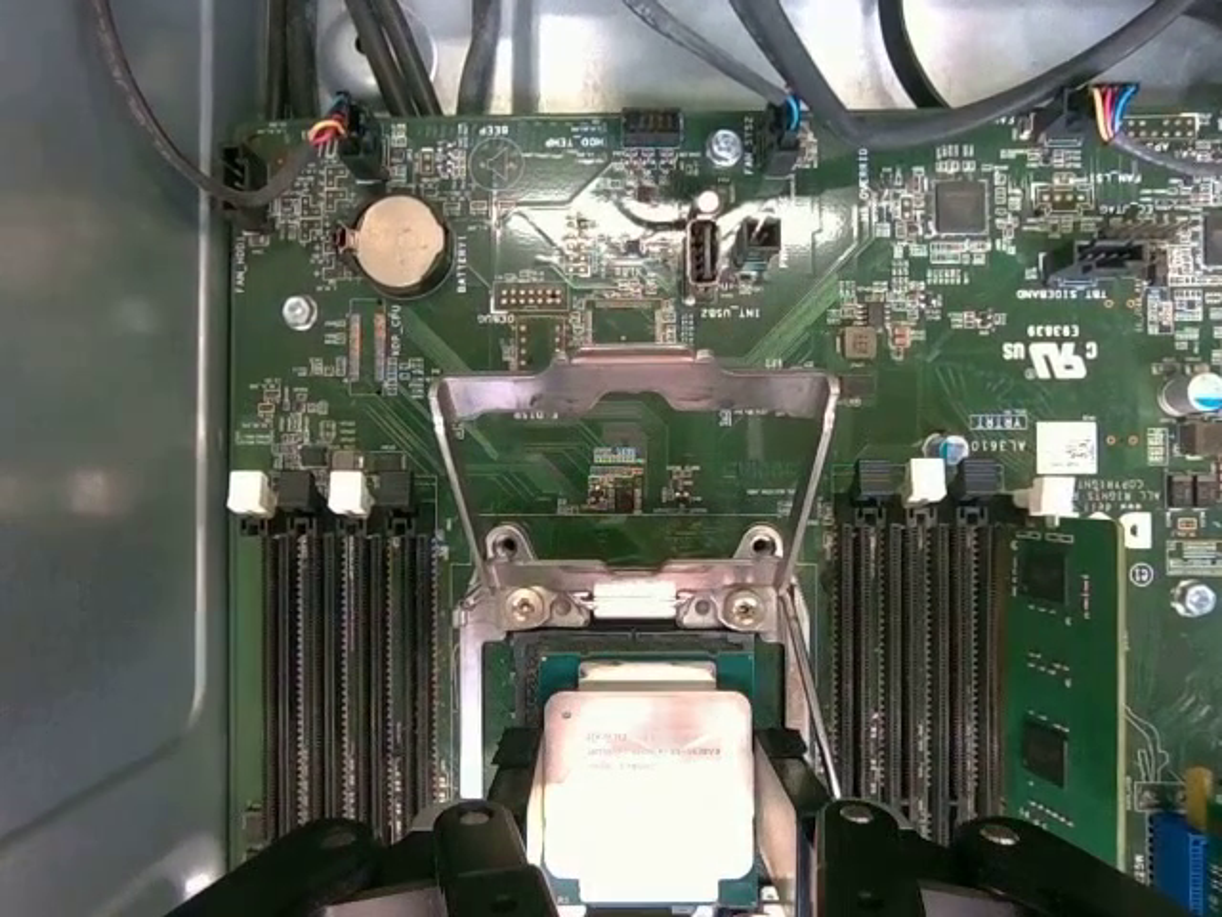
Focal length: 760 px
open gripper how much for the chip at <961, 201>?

approx. 0.011 metres

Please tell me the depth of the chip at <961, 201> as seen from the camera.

approx. 0.165 metres

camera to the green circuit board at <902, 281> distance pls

approx. 0.165 metres

